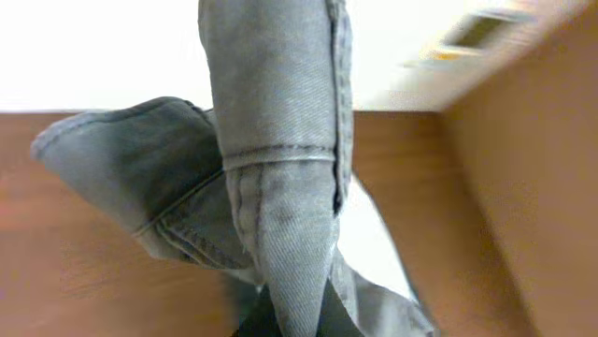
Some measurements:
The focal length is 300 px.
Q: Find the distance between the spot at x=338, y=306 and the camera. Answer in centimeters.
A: 6.5 cm
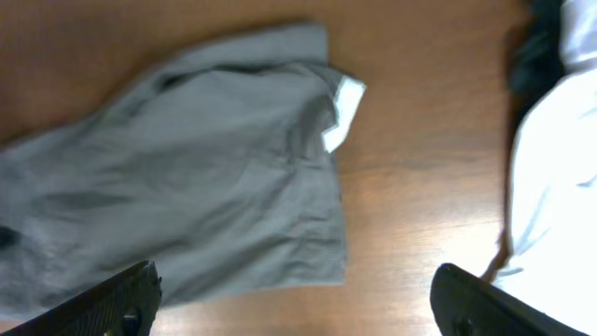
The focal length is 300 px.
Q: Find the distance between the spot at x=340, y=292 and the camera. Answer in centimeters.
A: 39.1 cm
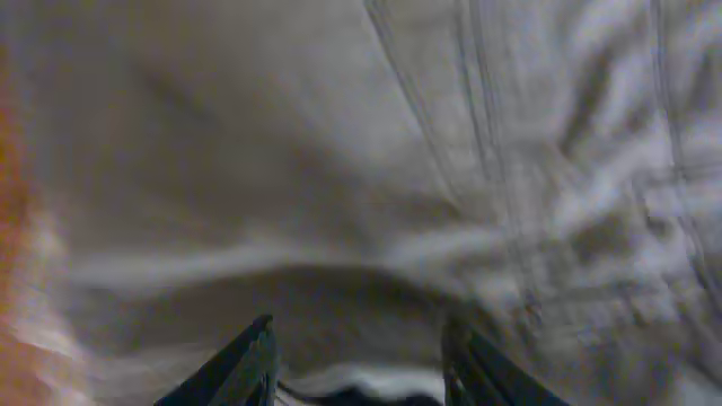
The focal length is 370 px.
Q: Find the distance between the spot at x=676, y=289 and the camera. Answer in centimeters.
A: 17.3 cm
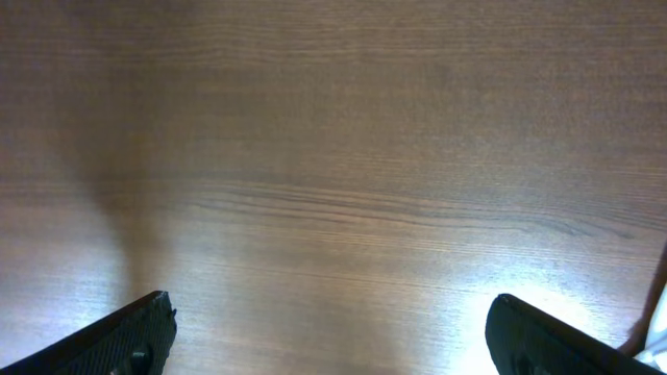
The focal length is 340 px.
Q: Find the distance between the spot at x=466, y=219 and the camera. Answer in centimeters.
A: 36.3 cm
